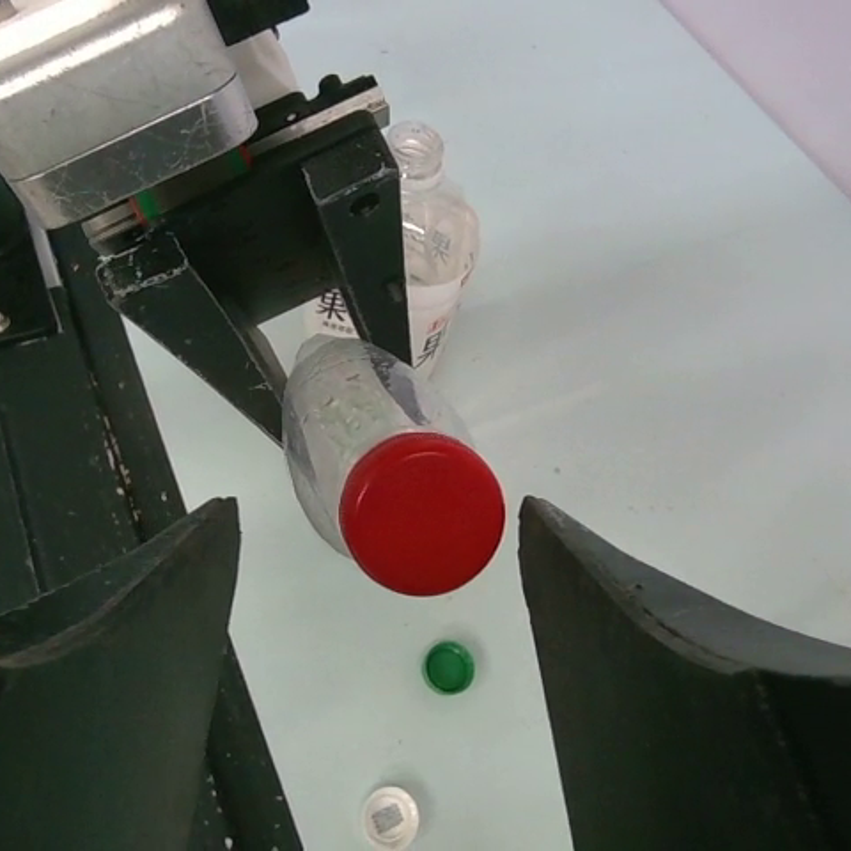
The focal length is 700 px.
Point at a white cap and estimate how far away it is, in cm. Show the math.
Pixel: (390, 816)
Endpoints: (362, 818), (419, 818)
Apparent span = 419 - 362 = 57 px
Actual span ~ 3.1 cm
Depth = focal length * actual span / apparent span = 700 * 3.1 / 57 = 38.1 cm
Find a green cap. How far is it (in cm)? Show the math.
Pixel: (447, 667)
Endpoints: (448, 640), (448, 694)
Apparent span = 694 - 640 = 54 px
Actual span ~ 3.0 cm
Depth = focal length * actual span / apparent span = 700 * 3.0 / 54 = 38.9 cm
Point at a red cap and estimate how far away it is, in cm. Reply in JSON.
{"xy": [422, 511], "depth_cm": 12.9}
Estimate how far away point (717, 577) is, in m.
0.467
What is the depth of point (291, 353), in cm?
48.7
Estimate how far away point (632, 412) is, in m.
0.523
